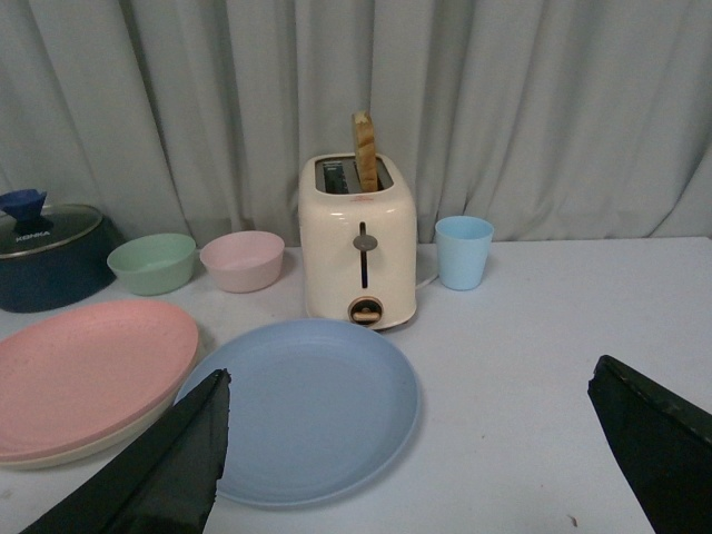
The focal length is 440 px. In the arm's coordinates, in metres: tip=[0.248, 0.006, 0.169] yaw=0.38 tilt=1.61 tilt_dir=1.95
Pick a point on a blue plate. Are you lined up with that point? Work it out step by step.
Blue plate: at (325, 397)
Spot straight below the gripper: below the picture
Offset right in the picture: about -0.049 m
Offset up in the picture: about 0.258 m
Picture right, in the arm's axes = (cos(yaw), sin(yaw)) = (cos(0.38), sin(0.38)) = (0.929, 0.371)
Picture up, in the arm's axes = (-sin(yaw), cos(yaw)) = (-0.371, 0.929)
Move = offset right * picture right + offset up * picture up = -0.049 * (0.929, 0.371) + 0.258 * (-0.371, 0.929) = (-0.141, 0.222) m
New position = tip + move = (0.248, 0.006) + (-0.141, 0.222) = (0.107, 0.228) m
Distance to move = sqrt((-0.141)^2 + 0.222^2) = 0.263 m
Lined up (within 0.02 m)? 0.263 >= 0.02, so no
